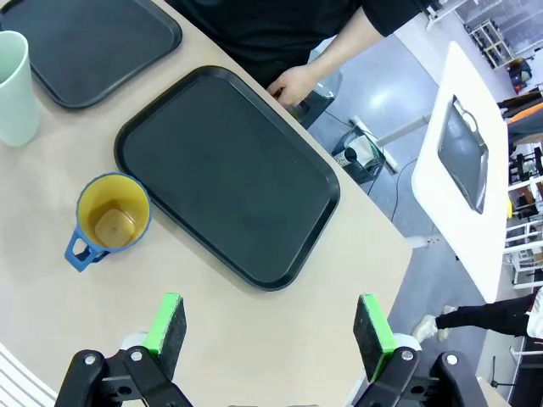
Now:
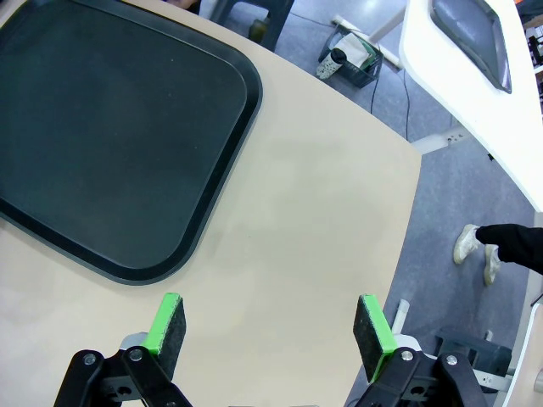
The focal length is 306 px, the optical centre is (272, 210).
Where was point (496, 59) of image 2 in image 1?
[477, 185]
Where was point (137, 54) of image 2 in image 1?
[276, 151]
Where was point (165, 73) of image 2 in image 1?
[291, 169]
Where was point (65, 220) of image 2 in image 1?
[223, 244]
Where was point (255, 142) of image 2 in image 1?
[331, 226]
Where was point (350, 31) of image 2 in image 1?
[363, 133]
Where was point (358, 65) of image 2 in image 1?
[363, 164]
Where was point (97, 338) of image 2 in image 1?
[224, 323]
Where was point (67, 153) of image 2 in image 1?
[230, 202]
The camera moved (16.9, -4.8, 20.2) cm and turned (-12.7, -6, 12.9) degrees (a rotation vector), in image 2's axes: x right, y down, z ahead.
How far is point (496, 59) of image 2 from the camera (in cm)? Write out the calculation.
Same point in image 1: (477, 185)
Lens distortion: too large to triangulate
Estimated depth ≈ 52.0 cm
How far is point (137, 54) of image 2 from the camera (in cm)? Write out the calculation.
Same point in image 1: (276, 151)
Lens distortion: too large to triangulate
Estimated depth ≈ 27.8 cm
